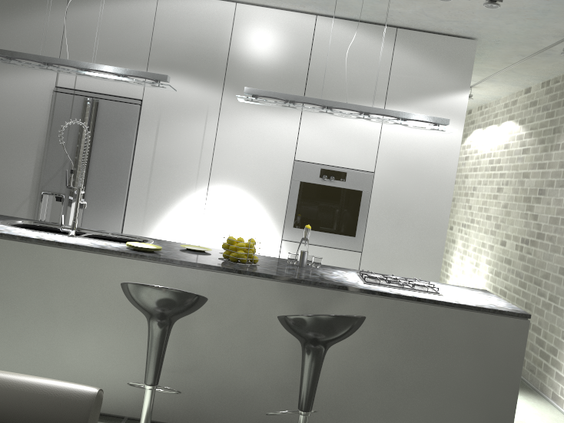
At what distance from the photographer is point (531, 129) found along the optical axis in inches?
289

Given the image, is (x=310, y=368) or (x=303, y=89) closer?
(x=310, y=368)

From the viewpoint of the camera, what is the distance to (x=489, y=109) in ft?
29.8

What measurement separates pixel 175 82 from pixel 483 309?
3261mm

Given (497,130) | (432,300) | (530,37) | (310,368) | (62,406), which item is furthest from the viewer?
(497,130)

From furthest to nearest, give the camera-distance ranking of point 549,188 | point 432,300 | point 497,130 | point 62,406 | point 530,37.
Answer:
point 497,130 → point 549,188 → point 530,37 → point 432,300 → point 62,406

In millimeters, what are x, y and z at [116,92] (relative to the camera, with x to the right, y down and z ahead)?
(-1426, -1026, 5851)

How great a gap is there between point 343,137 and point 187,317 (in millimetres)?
2476

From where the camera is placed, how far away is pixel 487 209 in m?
8.50

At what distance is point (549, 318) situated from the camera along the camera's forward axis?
6.18 m

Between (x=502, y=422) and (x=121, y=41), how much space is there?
421 centimetres

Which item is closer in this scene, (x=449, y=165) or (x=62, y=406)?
(x=62, y=406)

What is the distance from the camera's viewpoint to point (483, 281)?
27.0 ft

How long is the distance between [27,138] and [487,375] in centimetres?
419

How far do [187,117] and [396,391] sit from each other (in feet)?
9.86

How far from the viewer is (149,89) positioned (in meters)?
5.85

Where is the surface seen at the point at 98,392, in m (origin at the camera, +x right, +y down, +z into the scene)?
(-0.65, 0.64, 2.43)

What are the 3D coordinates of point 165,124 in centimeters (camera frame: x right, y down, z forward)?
(-100, -75, 586)

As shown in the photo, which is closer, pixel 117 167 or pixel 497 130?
pixel 117 167

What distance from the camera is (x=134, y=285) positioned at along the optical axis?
3.39 metres

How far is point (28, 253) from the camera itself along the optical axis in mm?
4007

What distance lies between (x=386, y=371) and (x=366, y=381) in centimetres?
13

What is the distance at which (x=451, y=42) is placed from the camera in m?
5.81
